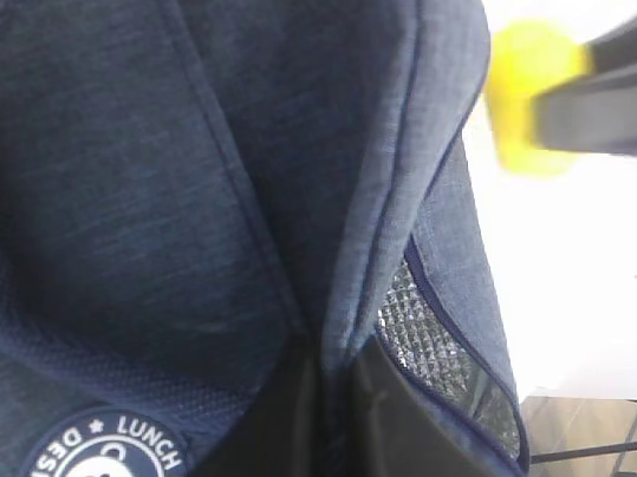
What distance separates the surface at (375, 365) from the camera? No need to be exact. 0.1m
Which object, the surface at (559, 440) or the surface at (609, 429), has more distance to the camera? the surface at (609, 429)
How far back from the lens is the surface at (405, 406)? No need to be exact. 0.1m
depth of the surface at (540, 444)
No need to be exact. 2.2m
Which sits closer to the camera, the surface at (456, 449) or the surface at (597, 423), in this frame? the surface at (456, 449)
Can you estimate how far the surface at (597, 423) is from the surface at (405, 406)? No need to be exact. 2.9m
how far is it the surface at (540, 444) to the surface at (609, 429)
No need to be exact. 0.7m
